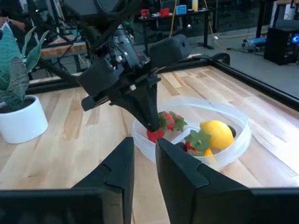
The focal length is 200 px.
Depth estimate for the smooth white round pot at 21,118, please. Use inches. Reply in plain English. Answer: 16.5 in, roughly.
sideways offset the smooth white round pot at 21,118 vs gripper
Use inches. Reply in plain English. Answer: Around 9.4 in to the left.
